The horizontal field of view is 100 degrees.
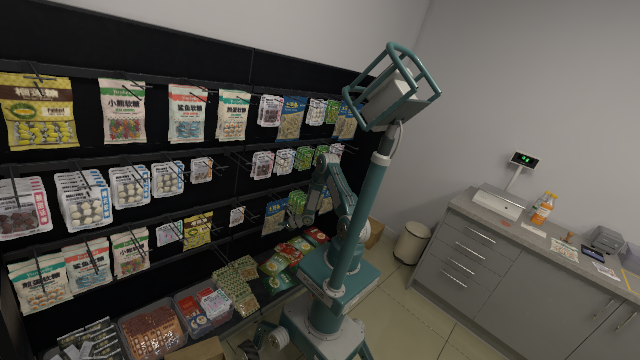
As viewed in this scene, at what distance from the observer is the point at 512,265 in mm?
1781

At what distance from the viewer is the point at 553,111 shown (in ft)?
6.42

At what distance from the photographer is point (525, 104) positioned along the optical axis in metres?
2.06

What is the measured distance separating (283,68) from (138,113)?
760 mm

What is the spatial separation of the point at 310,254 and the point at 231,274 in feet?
2.82

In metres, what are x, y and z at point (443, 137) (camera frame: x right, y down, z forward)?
(1.129, -0.389, 2.480)

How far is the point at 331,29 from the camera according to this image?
170.3 cm

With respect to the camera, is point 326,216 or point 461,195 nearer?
point 461,195

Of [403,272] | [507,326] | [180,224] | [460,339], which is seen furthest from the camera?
[403,272]

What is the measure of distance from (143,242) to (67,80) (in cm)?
73.9

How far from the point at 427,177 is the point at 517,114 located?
2.853 feet

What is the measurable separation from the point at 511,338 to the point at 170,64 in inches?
101.35

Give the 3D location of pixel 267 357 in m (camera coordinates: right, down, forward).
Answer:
(-0.303, 1.025, 1.565)

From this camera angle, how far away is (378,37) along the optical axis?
207.9 cm

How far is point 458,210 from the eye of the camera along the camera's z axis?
1908mm

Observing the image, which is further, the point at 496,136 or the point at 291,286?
the point at 496,136

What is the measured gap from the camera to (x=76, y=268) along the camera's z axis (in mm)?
1091

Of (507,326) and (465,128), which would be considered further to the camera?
(465,128)

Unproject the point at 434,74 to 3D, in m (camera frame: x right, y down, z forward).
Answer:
(1.031, -0.950, 2.442)

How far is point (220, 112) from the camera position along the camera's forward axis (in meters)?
1.25

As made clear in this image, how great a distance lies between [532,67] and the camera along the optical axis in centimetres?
199.4

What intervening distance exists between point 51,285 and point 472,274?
7.650 ft

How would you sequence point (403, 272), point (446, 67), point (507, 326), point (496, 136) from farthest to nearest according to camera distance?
point (403, 272) > point (446, 67) > point (496, 136) > point (507, 326)
